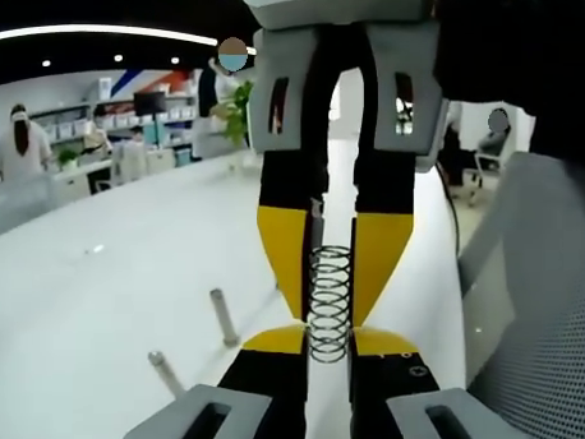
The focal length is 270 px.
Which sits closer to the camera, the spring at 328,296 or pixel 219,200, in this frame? the spring at 328,296
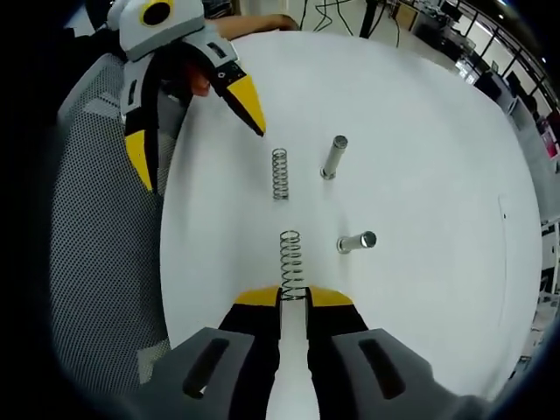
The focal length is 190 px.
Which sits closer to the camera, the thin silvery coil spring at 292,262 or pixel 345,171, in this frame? the thin silvery coil spring at 292,262
